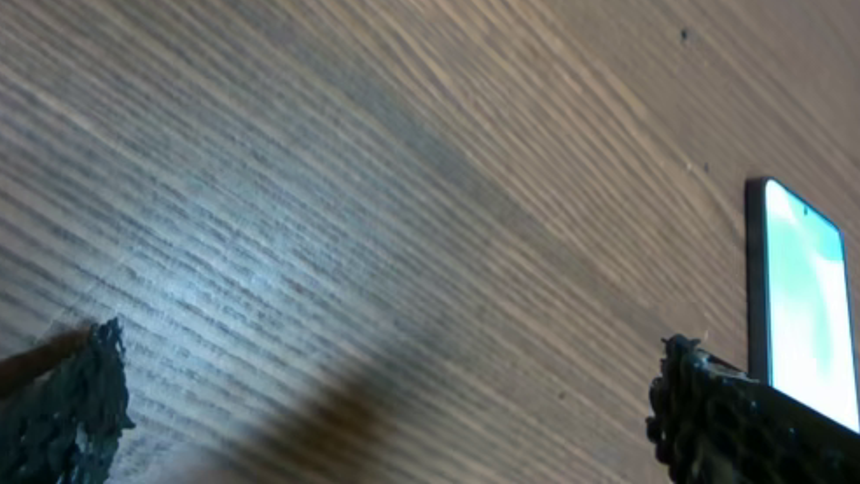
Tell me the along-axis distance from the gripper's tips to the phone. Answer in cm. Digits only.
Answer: 11.9
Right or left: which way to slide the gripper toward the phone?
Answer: right
